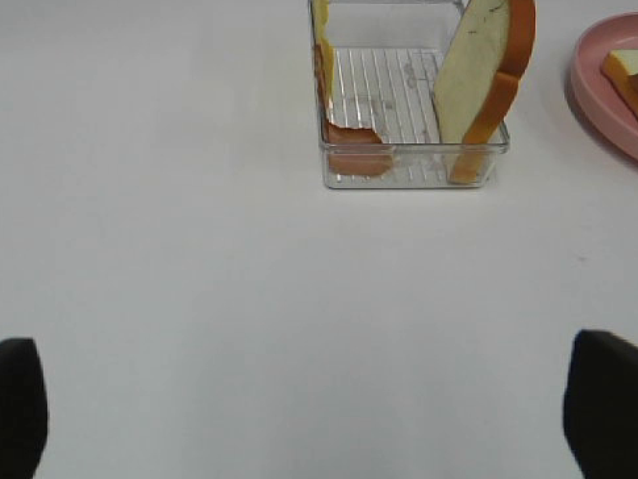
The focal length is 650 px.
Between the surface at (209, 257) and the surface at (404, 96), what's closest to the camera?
The surface at (209, 257)
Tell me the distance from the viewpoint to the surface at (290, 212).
46.0 centimetres
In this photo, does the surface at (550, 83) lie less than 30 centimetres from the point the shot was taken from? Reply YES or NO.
NO
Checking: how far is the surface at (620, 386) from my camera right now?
10.6 centimetres
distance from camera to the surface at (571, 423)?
12.3 centimetres
